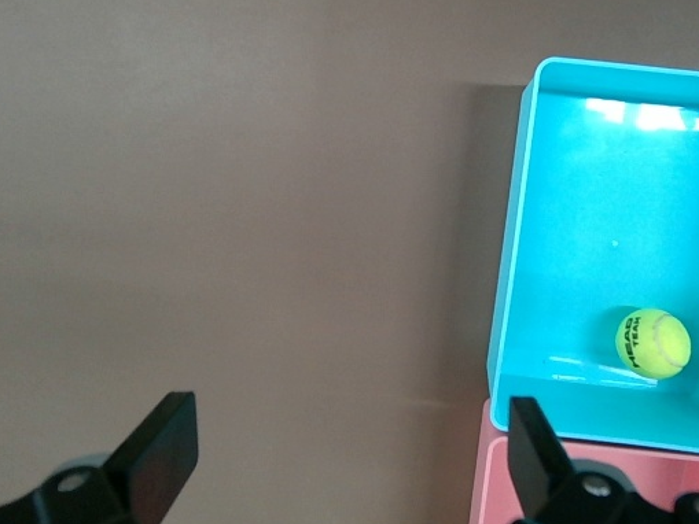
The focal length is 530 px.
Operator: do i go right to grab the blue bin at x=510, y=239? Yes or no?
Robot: Yes
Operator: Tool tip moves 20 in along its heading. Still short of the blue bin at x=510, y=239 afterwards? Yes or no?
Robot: No
